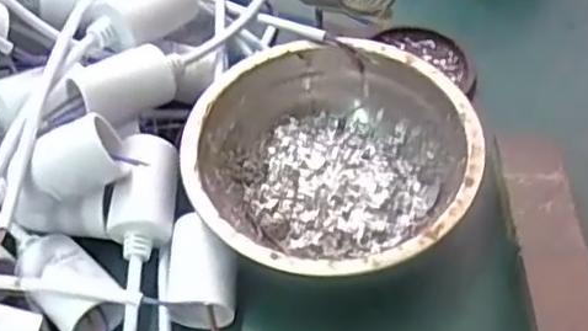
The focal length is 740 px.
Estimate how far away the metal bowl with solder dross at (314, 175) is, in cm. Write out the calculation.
Endpoints: (179, 160), (486, 160)
Real span ≈ 13.9 cm
Span in pixels = 486 − 179 = 307 px
Depth = focal length × real span ÷ span in pixels = 740 × 13.9 ÷ 307 = 33.5 cm
